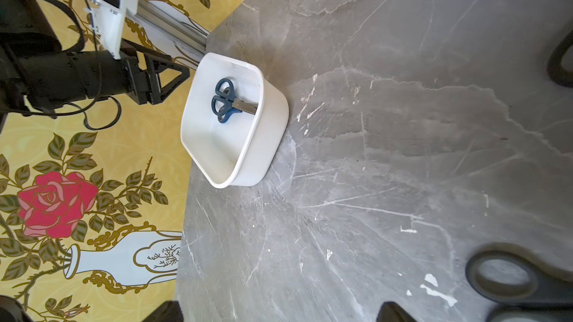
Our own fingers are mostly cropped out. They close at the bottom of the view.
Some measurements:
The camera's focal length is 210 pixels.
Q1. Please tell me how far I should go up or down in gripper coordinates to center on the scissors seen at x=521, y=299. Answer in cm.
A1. 3.0 centimetres down

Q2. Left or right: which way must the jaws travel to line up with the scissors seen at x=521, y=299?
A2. Right

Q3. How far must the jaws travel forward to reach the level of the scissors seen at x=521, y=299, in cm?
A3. About 3.2 centimetres

